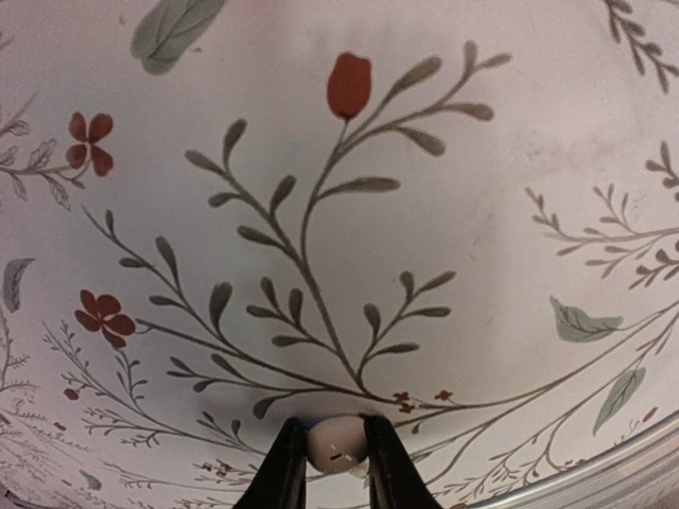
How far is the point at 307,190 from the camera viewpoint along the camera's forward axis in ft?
0.21

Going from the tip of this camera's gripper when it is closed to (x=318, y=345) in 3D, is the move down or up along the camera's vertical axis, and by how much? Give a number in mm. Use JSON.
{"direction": "up", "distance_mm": 30}

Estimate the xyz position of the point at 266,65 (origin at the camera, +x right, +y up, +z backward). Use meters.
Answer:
(-0.012, 0.031, -0.055)

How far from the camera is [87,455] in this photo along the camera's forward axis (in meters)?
0.12

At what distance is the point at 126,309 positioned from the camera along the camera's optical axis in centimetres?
7.9

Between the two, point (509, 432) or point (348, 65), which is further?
point (509, 432)

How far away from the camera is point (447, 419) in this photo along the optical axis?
90mm

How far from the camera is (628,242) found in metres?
0.07

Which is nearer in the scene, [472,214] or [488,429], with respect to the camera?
[472,214]

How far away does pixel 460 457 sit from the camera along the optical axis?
9.9 cm

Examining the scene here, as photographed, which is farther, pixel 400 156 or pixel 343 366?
pixel 343 366

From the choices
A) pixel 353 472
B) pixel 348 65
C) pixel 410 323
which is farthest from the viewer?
pixel 353 472

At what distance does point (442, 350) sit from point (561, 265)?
3.3cm

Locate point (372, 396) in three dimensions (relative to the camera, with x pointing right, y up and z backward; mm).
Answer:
(9, -37, -87)

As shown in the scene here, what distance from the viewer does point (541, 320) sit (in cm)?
7.5

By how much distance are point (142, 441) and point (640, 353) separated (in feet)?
0.56

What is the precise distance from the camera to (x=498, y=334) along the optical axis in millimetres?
77

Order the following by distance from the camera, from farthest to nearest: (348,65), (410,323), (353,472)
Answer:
(353,472) > (410,323) > (348,65)

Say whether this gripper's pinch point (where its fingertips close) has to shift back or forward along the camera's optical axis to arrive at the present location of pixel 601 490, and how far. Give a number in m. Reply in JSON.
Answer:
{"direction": "forward", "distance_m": 0.026}

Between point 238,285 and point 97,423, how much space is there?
96 millimetres

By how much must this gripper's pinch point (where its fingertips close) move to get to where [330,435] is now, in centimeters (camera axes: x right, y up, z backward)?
(-0.2, 0.1, 0.3)

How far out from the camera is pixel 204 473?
0.11 meters

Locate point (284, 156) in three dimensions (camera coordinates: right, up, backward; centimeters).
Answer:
(-0.9, 1.6, -6.2)

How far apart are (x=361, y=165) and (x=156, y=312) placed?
0.06m

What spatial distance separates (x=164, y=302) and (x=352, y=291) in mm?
44

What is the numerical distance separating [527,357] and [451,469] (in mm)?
53

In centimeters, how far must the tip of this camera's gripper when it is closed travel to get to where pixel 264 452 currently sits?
2.7
